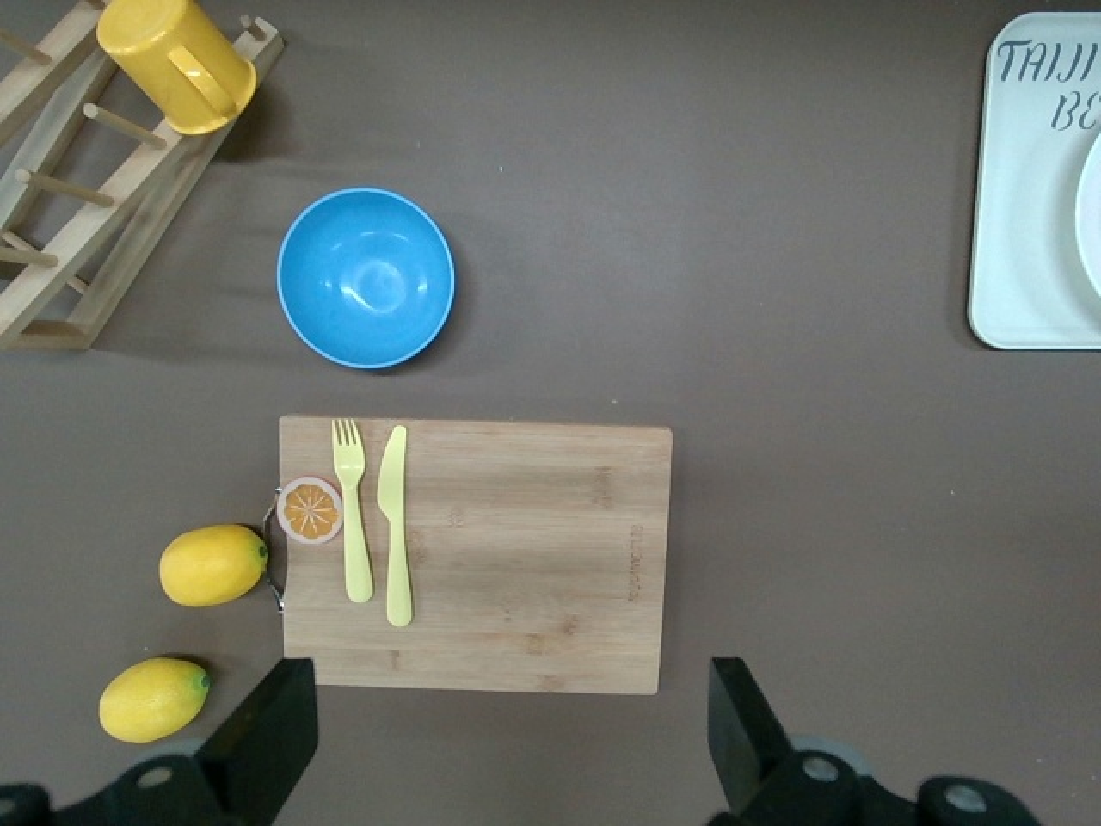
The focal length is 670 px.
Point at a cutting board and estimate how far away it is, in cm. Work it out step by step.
Location: (537, 523)
Edges: (288, 549), (665, 562)
Apparent size = √((665 - 288)² + (562 - 549)²) = 377 px
Real size ≈ 32.3 cm
Depth = focal length · real size / apparent size = 670 · 32.3 / 377 = 57.4 cm
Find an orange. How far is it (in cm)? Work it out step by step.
Location: (307, 508)
Edges: (309, 477), (309, 542)
Apparent size = 542 - 477 = 65 px
Real size ≈ 5.6 cm
Depth = focal length · real size / apparent size = 670 · 5.6 / 65 = 57.7 cm
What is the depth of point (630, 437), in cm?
56.1
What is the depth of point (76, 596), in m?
0.586
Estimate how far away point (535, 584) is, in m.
0.574
